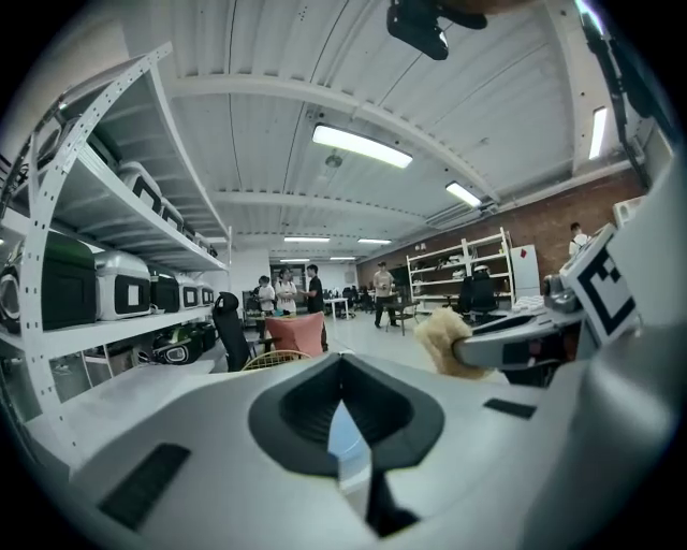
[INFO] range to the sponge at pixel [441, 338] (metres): 0.15
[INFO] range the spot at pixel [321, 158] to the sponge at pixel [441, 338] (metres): 2.57
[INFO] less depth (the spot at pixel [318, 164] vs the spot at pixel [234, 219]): spot at pixel [318, 164]
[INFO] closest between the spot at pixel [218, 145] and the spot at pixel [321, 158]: spot at pixel [218, 145]
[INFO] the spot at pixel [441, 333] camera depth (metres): 0.15
